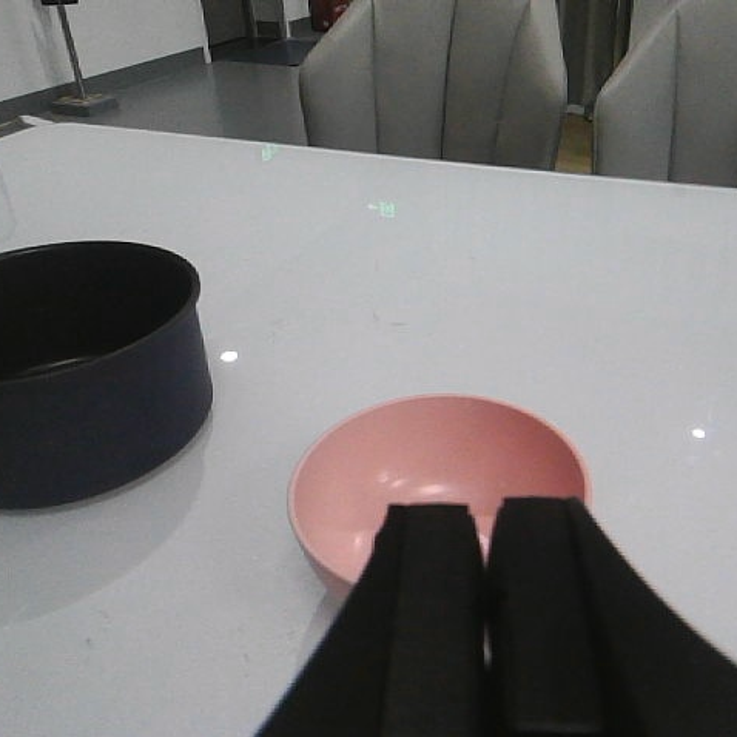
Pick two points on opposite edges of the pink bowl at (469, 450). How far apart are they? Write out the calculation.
True size: about 14.1 cm
Opposite edges: (292, 520), (564, 437)
Size in the image = sqrt((564 - 292)^2 + (520 - 437)^2) = 284 px
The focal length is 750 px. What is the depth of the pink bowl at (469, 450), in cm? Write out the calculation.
Depth = focal length * true size / size in the image = 750 * 14.1 / 284 = 37.2 cm
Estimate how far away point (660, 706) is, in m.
0.068
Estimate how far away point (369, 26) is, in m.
1.241
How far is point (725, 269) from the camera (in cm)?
66.3
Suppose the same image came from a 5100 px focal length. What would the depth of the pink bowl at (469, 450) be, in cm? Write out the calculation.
Depth = focal length * true size / size in the image = 5100 * 14.1 / 284 = 253.2 cm
